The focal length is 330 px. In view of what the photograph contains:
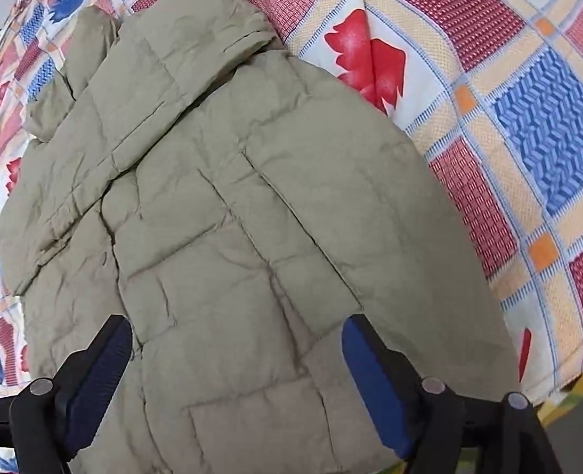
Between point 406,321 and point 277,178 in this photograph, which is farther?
point 277,178

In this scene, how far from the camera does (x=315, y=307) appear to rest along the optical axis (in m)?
0.203

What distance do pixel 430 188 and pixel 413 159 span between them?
0.020m

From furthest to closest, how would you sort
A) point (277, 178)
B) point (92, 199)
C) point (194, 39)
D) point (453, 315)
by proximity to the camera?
point (92, 199)
point (194, 39)
point (277, 178)
point (453, 315)

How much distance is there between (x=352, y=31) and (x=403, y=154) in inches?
4.71

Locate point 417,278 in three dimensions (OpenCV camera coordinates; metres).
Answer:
(0.072, 0.023, 0.177)

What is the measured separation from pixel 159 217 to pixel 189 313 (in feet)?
0.293

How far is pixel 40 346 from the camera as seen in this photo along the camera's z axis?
0.337 m

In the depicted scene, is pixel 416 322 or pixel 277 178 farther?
pixel 277 178

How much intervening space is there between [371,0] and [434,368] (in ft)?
0.890

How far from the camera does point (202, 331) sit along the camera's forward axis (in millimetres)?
233

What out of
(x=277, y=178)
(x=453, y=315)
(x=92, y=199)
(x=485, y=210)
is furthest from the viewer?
(x=92, y=199)

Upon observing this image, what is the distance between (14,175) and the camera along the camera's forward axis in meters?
0.473

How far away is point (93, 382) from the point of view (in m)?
0.070

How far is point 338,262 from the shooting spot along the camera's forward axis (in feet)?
0.663

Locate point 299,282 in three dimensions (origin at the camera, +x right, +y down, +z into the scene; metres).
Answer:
(0.005, 0.029, 0.210)

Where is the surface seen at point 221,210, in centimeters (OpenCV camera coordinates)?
(-5.3, -2.0, 24.7)

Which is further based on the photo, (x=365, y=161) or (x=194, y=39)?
(x=194, y=39)

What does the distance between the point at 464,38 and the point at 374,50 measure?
0.074 meters

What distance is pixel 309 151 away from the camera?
0.716ft

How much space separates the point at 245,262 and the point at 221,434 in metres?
0.129

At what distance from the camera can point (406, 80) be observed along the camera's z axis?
0.207m

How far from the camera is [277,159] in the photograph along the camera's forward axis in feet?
0.755
